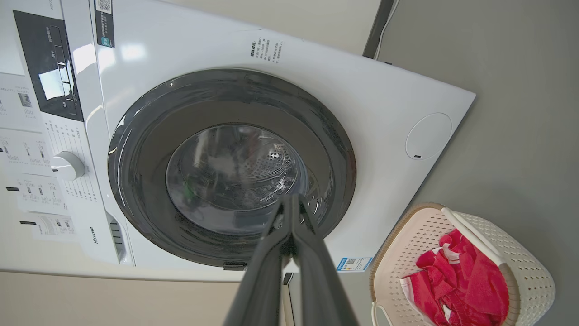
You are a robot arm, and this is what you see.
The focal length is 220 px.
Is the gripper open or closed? Closed, or nearly so
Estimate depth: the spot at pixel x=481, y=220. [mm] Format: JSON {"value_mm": 395}
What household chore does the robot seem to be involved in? Doing laundry
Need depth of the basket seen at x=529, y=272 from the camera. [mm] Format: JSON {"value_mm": 274}
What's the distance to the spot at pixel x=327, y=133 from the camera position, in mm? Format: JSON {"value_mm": 416}
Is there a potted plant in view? No, there is no potted plant in view.
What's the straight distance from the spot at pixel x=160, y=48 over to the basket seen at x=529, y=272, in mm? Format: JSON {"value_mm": 621}
